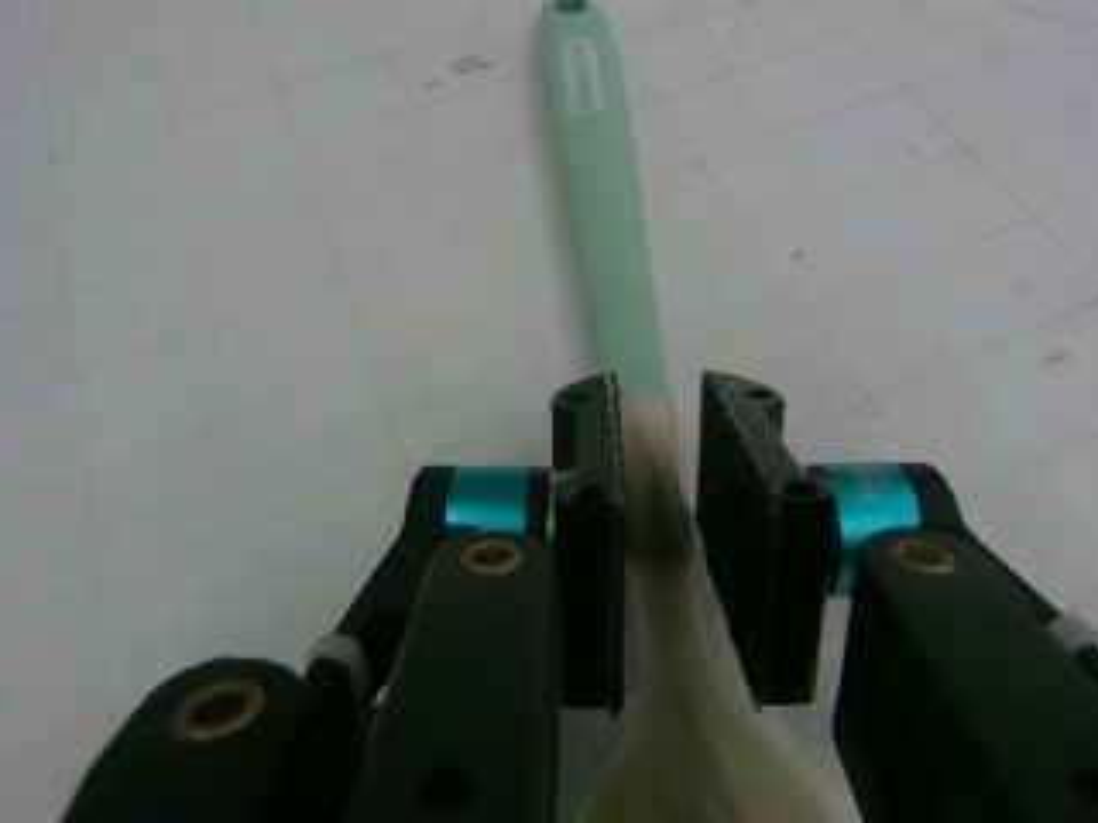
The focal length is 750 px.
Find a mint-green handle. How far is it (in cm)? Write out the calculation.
Position in the image: (591, 128)
Endpoints: (567, 206), (635, 195)
Apparent size = sqrt((635 - 567)**2 + (206 - 195)**2) = 69 px
Actual size ~ 1.3 cm
Depth = focal length * actual size / apparent size = 750 * 1.3 / 69 = 14.1 cm
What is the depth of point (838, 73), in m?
0.155
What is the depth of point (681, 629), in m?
0.089
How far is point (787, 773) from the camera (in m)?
0.080
